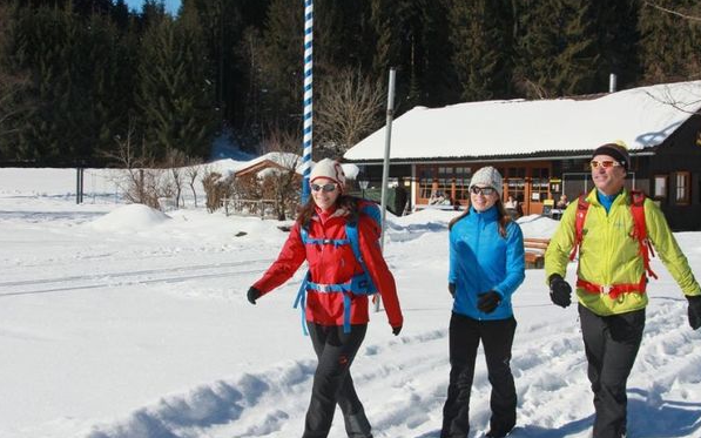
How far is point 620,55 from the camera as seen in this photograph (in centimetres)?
5156

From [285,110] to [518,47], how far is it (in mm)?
16632

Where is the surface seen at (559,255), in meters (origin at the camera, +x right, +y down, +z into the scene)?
(1.14, 0.20, 3.94)

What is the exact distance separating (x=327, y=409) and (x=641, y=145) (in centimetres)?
1990

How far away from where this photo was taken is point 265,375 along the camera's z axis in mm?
5176

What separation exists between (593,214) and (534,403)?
66.7 inches

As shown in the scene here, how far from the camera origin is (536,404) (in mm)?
4933

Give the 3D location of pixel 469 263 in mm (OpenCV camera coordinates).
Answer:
(670, 252, 4072)

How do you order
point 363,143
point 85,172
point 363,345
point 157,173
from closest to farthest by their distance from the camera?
1. point 363,345
2. point 157,173
3. point 363,143
4. point 85,172

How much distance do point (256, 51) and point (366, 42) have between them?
27.3 feet

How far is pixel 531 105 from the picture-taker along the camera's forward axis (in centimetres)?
2965

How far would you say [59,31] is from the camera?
46054mm

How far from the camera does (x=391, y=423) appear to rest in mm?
4515

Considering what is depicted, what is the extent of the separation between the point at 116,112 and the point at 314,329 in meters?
47.1

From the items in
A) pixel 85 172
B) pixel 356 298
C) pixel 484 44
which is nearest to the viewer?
pixel 356 298

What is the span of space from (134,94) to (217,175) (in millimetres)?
28088

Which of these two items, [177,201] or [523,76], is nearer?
[177,201]

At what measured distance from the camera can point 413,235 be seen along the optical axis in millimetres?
17861

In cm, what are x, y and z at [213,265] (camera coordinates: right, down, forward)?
(-228, 78, 1198)

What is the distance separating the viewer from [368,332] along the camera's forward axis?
6.69 metres

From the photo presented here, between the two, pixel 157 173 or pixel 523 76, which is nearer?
pixel 157 173

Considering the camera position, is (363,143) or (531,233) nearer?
(531,233)

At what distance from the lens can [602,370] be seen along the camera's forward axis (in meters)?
3.80
